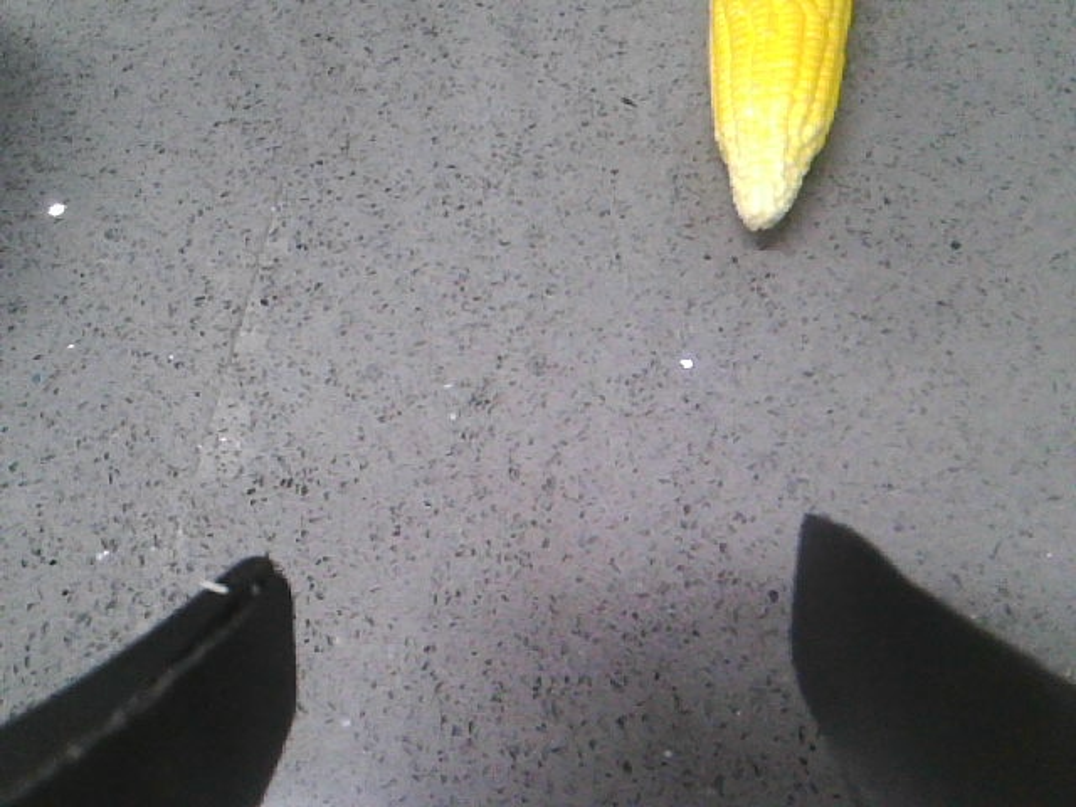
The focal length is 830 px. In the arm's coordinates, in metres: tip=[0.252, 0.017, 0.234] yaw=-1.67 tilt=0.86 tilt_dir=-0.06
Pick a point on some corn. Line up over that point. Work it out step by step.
Corn: pixel (775, 49)
Spot straight below the gripper: (576, 718)
Error right in the image ≈ 0.074 m
Error up in the image ≈ 0.198 m
Image right, in the arm's axes = (cos(yaw), sin(yaw)) = (cos(-1.67), sin(-1.67)) = (-0.099, -0.995)
Image up, in the arm's axes = (-sin(yaw), cos(yaw)) = (0.995, -0.099)
Move = error right × image right + error up × image up = 0.074 × (-0.099, -0.995) + 0.198 × (0.995, -0.099) = (0.190, -0.093) m
Target = tip + move = (0.252, 0.017) + (0.190, -0.093) = (0.442, -0.076) m
Length of the move = √(0.190² + (-0.093)²) = 0.212 m
Lined up to begin with (within 0.02 m)? 0.212 ≥ 0.02, so no
